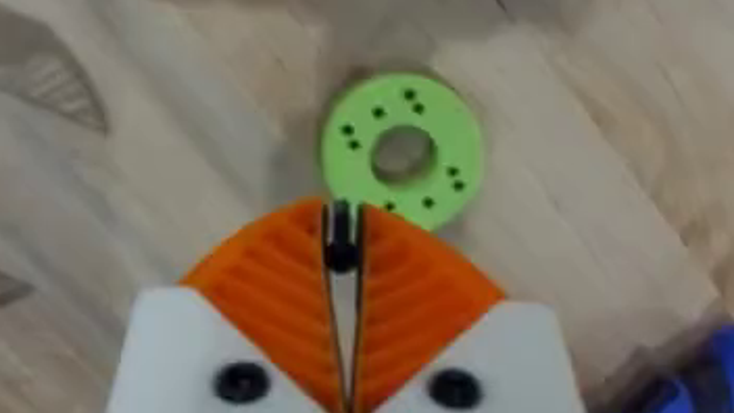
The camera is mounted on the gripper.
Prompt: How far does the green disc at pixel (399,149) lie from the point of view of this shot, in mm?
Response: 431

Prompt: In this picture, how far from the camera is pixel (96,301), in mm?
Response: 439

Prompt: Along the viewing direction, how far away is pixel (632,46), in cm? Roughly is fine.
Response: 43

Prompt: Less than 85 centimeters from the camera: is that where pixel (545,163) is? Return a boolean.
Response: true

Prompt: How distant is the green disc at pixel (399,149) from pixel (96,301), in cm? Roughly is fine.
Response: 20

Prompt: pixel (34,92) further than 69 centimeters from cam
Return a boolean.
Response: false

